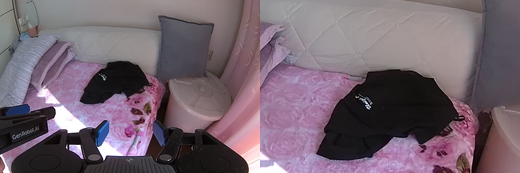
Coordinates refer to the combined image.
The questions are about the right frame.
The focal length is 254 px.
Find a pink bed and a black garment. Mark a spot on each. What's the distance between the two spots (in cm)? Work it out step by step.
Pink bed: at (288, 147), depth ≈ 68.9 cm
Black garment: at (389, 115), depth ≈ 71.8 cm
Gap across the image ≈ 30.2 cm
Depth gap = 71.8 − 68.9 = 2.9 cm
Straight-line distance = √(gap across the image² + depth gap²) = √(30.2² + 2.9²) = 30.3 cm
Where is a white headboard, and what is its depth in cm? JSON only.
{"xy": [369, 36], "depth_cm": 82.2}
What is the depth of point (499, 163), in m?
0.775
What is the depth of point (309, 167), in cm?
64.1
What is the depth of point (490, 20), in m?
0.651
